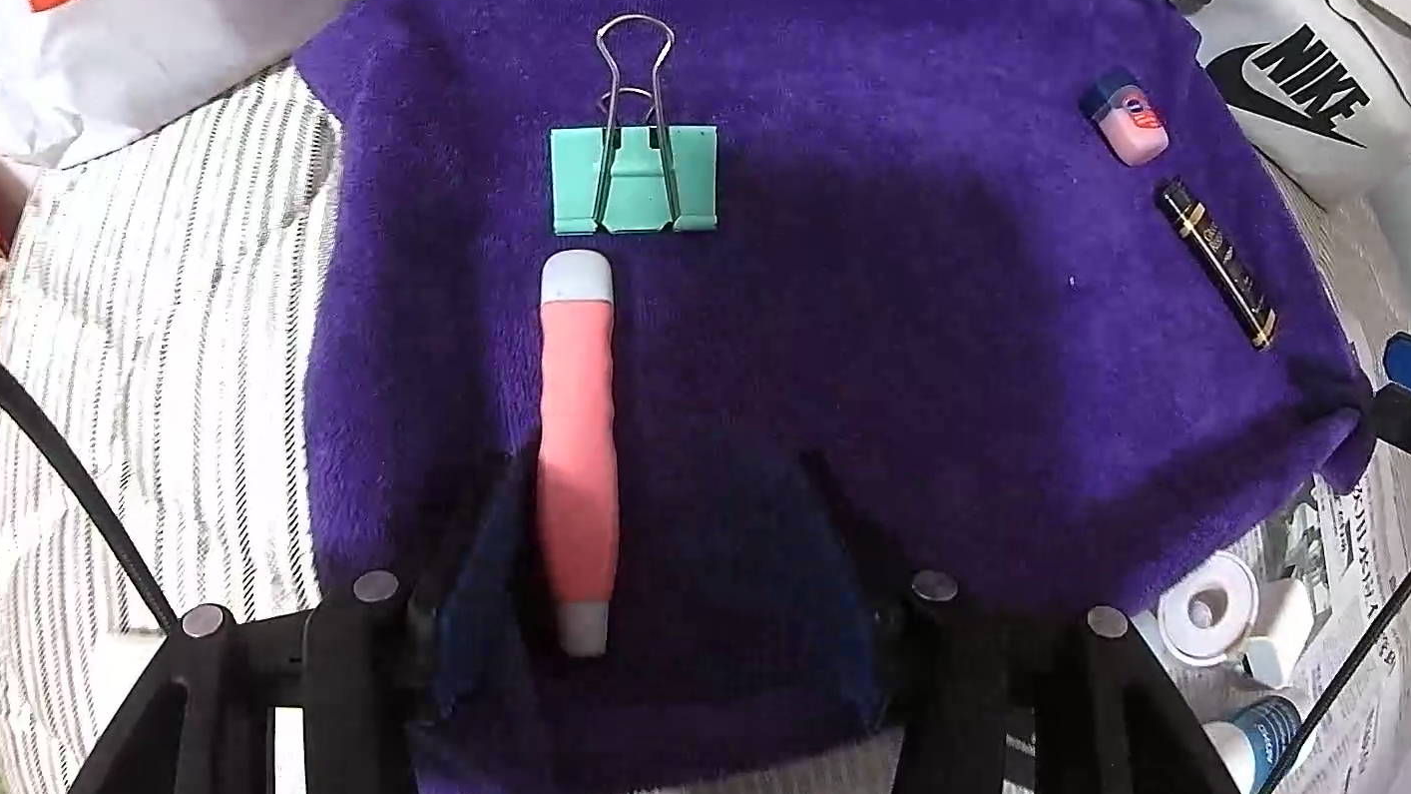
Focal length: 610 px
Q: I'm wondering how far the small pink jar @ (1129, 122) is from the pink tube @ (578, 446). (in centimeters) Return JSON.
A: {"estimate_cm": 22.7}
Q: How wide do my fingers need to spread to hold the pink tube? (in centimeters) Return JSON.
A: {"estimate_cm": 1.6}
Q: Which is closer to the camera if you compare the green binder clip and the pink tube? Return JSON.
A: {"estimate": "pink tube"}
Q: How far is the green binder clip @ (632, 176) located from the purple towel @ (864, 238)? (in centimeters) Return JSON.
A: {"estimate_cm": 6.5}
